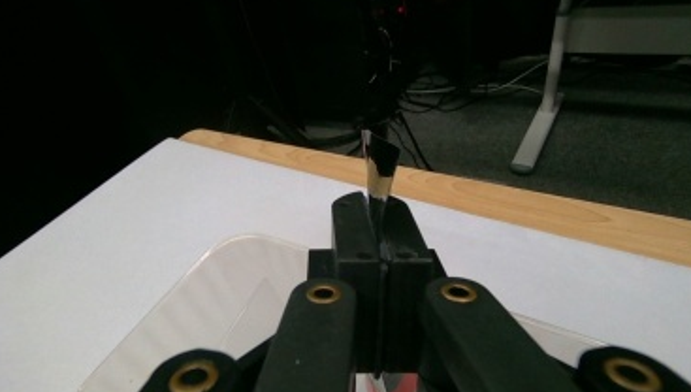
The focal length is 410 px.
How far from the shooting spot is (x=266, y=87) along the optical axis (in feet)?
4.795

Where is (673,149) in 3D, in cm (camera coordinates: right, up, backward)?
(104.9, 14.8, -133.7)

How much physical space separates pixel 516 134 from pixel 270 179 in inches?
52.34

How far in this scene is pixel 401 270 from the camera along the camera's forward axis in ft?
0.251

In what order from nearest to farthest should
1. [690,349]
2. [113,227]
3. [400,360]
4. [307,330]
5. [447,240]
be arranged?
[307,330] < [400,360] < [690,349] < [447,240] < [113,227]

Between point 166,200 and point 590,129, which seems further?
point 590,129

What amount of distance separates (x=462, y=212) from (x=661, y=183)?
1.201 meters

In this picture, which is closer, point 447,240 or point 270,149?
point 447,240

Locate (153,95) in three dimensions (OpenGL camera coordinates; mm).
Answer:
(-545, 286, -1141)

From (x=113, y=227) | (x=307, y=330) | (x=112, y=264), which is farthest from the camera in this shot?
(x=113, y=227)

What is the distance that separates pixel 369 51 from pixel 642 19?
88.9 centimetres

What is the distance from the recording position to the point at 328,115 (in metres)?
1.638

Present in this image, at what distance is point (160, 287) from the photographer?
0.358m

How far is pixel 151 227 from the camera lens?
0.421 m

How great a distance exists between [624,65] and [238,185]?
189.2 cm

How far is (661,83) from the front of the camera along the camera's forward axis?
1.618 m

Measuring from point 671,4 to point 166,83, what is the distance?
1.557 meters

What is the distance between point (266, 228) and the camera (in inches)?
15.42

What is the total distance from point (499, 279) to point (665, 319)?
0.101 metres

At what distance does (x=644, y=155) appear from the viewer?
4.385ft

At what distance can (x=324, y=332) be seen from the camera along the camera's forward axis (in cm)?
6.0

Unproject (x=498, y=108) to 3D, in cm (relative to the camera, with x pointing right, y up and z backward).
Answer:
(62.7, 36.1, -170.5)

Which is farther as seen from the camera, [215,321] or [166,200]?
[166,200]
